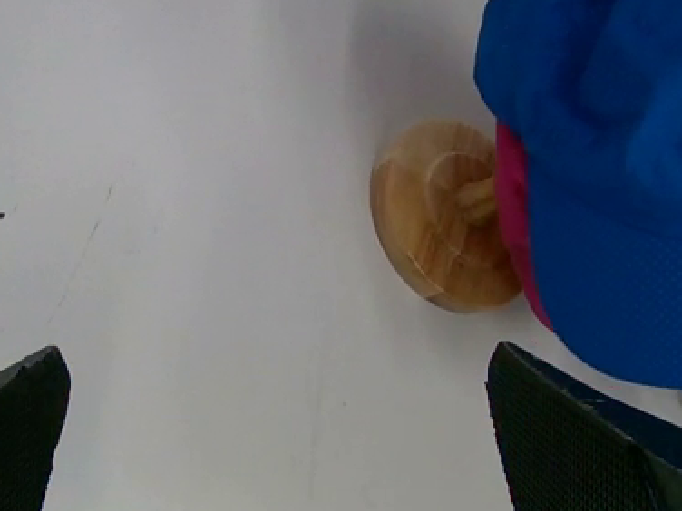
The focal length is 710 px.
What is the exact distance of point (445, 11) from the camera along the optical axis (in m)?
0.649

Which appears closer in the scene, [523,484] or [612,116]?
[523,484]

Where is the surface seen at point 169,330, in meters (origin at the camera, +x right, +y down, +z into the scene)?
(-0.102, 0.045, 0.408)

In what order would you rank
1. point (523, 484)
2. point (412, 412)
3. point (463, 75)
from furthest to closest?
point (463, 75) → point (412, 412) → point (523, 484)

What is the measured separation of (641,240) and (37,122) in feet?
1.116

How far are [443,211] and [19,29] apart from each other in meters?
0.312

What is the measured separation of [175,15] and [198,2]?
0.024 m

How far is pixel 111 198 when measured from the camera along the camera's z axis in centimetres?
41.3

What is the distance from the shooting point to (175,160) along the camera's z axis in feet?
1.461

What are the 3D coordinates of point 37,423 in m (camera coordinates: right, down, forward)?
(-0.056, 0.031, 0.124)

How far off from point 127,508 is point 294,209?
0.731 ft

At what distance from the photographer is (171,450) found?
1.270 feet

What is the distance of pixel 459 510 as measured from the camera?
1.605ft

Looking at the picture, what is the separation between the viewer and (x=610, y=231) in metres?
0.374

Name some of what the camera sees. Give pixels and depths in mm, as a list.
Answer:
- wooden stand (441, 216): 528 mm

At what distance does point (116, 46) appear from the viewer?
446 millimetres

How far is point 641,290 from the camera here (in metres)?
0.377

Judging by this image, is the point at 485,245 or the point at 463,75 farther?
the point at 463,75
